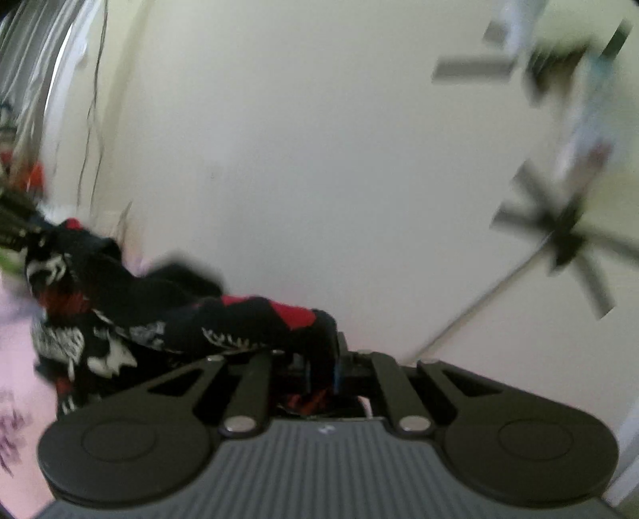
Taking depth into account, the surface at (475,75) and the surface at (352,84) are 7.4 inches apart.
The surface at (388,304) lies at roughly 17.0 inches from the camera.
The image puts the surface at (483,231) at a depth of 14.0 inches.
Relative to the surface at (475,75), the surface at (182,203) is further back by 10.4 inches.
